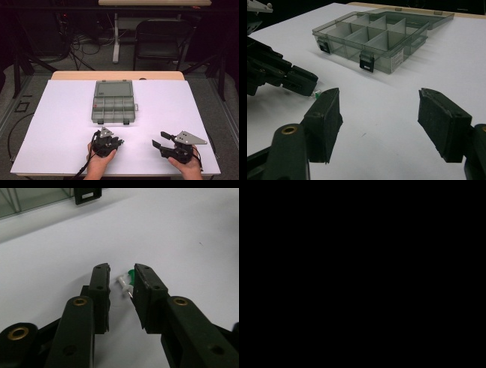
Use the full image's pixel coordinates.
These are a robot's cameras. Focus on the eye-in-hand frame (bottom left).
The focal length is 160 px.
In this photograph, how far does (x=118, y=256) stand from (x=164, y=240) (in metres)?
0.052

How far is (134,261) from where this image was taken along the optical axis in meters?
0.135

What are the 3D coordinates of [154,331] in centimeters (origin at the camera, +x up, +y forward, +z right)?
(-2.6, 8.0, 1.7)

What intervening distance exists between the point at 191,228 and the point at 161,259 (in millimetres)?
65

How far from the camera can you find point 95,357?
0.306ft

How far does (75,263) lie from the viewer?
11.8 centimetres

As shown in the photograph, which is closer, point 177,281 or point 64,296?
point 64,296

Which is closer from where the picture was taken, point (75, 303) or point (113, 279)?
point (75, 303)

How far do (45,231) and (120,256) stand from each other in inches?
2.44

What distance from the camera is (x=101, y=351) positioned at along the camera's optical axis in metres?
0.096

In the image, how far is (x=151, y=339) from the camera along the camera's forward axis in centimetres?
10.8

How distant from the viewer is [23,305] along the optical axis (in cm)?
9.5

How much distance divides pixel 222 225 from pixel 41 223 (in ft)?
0.648

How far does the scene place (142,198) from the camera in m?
0.179

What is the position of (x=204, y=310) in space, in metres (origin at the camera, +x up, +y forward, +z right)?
(-0.025, 0.132, 0.067)

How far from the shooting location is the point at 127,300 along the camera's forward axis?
0.116m

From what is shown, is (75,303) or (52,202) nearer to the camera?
(75,303)
